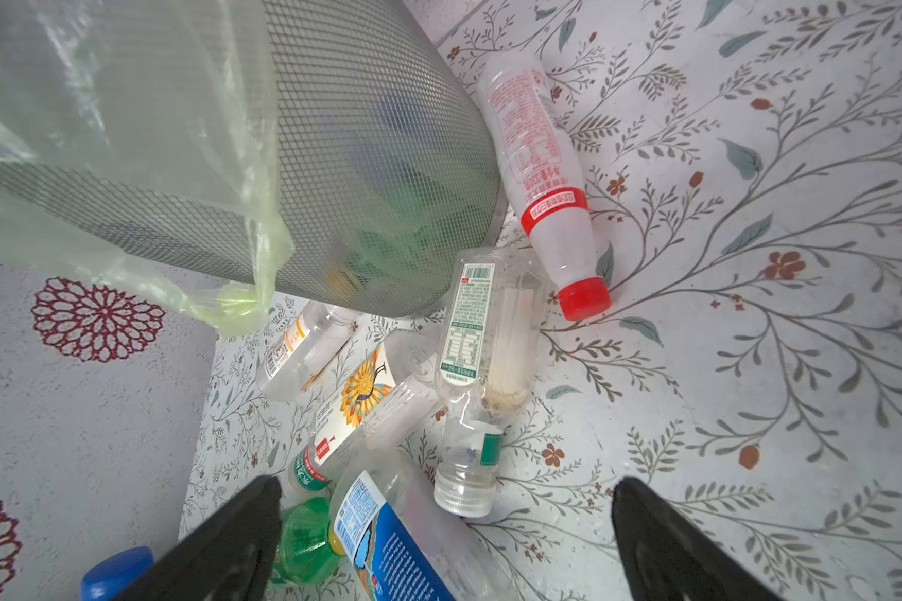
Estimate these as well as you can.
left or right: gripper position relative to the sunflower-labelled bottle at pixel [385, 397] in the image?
right
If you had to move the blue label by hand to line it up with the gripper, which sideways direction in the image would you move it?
right
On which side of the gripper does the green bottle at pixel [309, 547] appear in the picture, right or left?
left
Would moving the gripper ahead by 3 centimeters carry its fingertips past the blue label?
no
